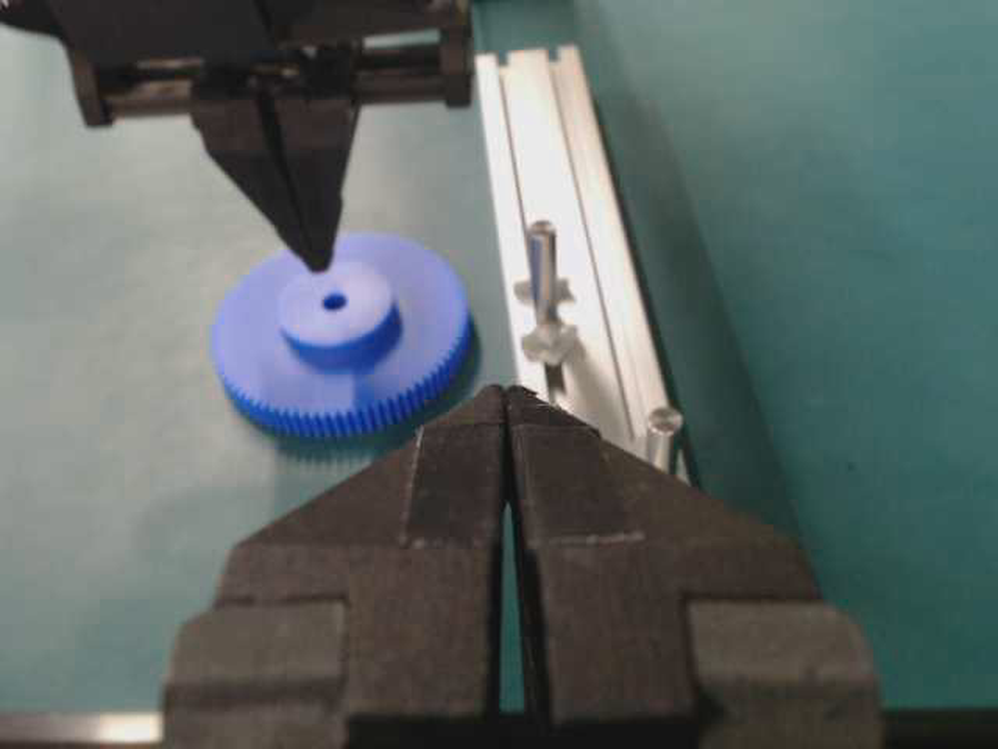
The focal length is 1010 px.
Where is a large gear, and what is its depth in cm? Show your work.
Location: (337, 351)
Endpoints: (217, 371), (466, 305)
Span in the image = √((466 − 217)² + (371 − 305)²) = 258 px
True span ≈ 12.1 cm
Distance = focal length × true span ÷ span in the image = 1010 × 12.1 ÷ 258 = 47.4 cm
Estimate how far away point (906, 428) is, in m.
0.44
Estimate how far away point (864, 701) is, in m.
0.08
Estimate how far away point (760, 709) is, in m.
0.08
